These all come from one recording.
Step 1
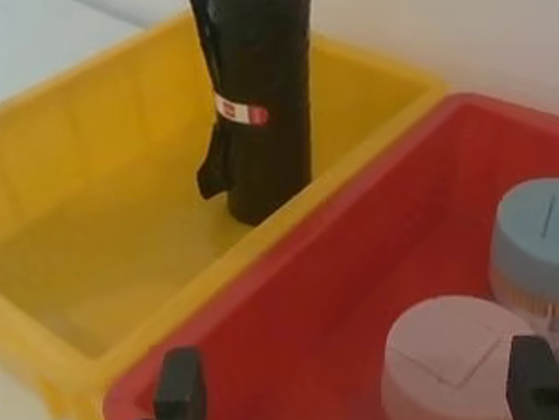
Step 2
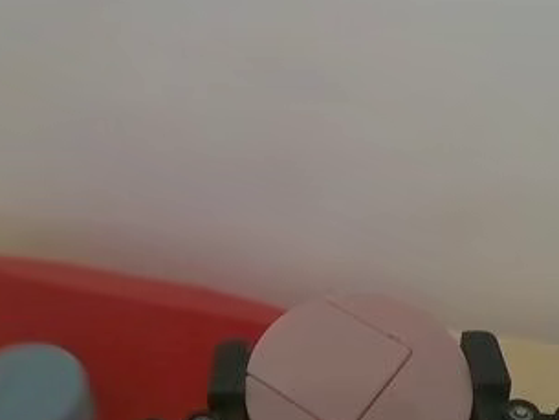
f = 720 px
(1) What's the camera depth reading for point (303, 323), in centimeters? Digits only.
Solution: 16.6
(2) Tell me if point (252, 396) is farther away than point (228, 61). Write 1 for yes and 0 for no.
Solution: 0
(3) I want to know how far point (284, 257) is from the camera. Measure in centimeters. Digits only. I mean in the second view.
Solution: 35.0
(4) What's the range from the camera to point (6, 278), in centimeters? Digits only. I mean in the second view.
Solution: 34.2
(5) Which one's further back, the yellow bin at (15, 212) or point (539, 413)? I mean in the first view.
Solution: yellow bin at (15, 212)
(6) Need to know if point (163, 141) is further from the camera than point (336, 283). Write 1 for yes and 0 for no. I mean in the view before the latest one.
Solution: 1
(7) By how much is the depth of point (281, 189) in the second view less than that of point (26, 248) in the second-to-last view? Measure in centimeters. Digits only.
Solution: 6.0
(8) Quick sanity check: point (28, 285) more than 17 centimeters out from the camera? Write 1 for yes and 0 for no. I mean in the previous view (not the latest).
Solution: 1
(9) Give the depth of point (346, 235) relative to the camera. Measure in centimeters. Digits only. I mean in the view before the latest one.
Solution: 29.9
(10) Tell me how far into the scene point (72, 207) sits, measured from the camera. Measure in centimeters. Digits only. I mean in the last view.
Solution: 38.2
